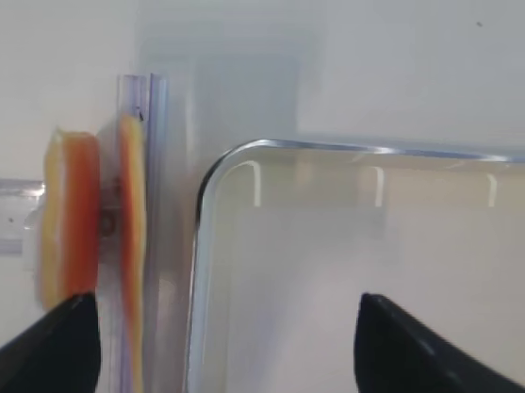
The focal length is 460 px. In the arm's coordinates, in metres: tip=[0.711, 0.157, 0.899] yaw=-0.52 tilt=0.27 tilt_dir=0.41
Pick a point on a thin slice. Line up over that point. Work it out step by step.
Thin slice: pixel (134, 273)
Where the gripper would land: (188, 226)
Offset right in the picture ≈ -0.024 m
Offset up in the picture ≈ 0.004 m
Picture right, in the arm's axes = (cos(yaw), sin(yaw)) = (cos(-0.52), sin(-0.52)) = (0.868, -0.497)
Picture up, in the arm's axes = (-sin(yaw), cos(yaw)) = (0.497, 0.868)
Move = offset right · picture right + offset up · picture up = -0.024 · (0.868, -0.497) + 0.004 · (0.497, 0.868) = (-0.019, 0.015) m
New position = tip + move = (0.711, 0.157) + (-0.019, 0.015) = (0.692, 0.172) m
Length of the move = √((-0.019)² + 0.015²) = 0.024 m
Lined up before moving (within 0.02 m)? 0.024 ≥ 0.02, so no
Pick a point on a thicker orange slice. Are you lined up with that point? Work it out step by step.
Thicker orange slice: pixel (71, 221)
Where the gripper would land: (188, 226)
Offset right in the picture ≈ -0.042 m
Offset up in the picture ≈ 0.021 m
Picture right, in the arm's axes = (cos(yaw), sin(yaw)) = (cos(-0.52), sin(-0.52)) = (0.868, -0.497)
Picture up, in the arm's axes = (-sin(yaw), cos(yaw)) = (0.497, 0.868)
Move = offset right · picture right + offset up · picture up = -0.042 · (0.868, -0.497) + 0.021 · (0.497, 0.868) = (-0.026, 0.039) m
New position = tip + move = (0.711, 0.157) + (-0.026, 0.039) = (0.685, 0.196) m
Length of the move = √((-0.026)² + 0.039²) = 0.047 m
Lined up (within 0.02 m)? 0.047 ≥ 0.02, so no
